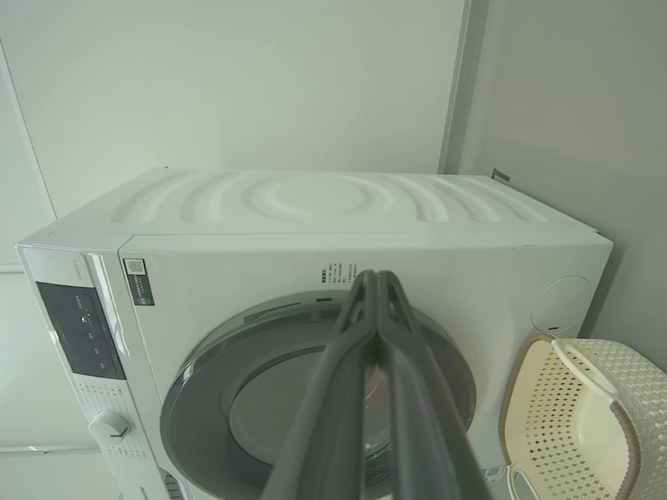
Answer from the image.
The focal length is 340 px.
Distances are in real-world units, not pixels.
The spot at (282, 338) is how far from the spot at (260, 334)?
1.2 inches
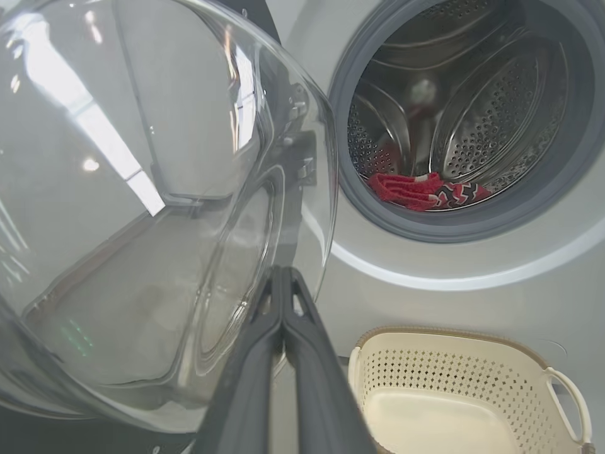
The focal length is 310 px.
The spot at (369, 33) is how far from the spot at (450, 53)?
13.6 inches
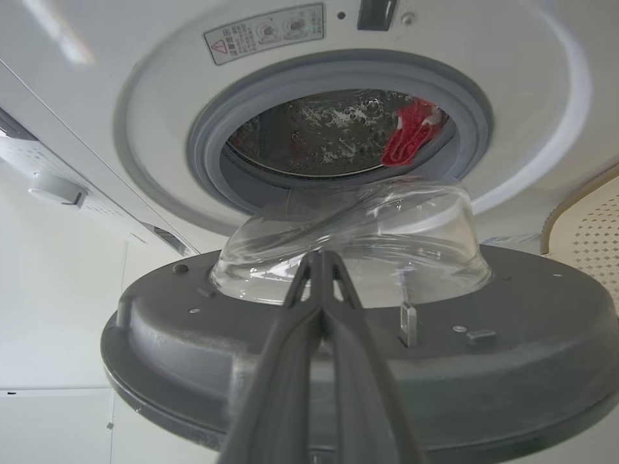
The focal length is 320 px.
The spot at (98, 35) is how far from the spot at (460, 77)?
9.0 inches
